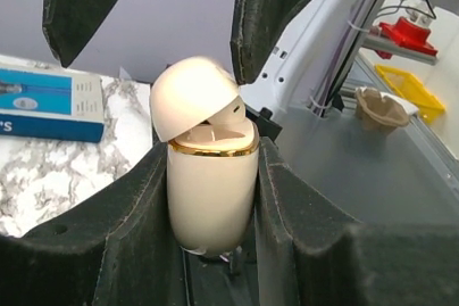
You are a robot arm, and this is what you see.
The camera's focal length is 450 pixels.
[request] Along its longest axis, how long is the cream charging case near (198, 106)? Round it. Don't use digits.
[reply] Five centimetres.
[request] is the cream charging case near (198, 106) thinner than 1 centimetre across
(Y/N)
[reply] N.
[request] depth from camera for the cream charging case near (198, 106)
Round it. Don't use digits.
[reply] Twelve centimetres.
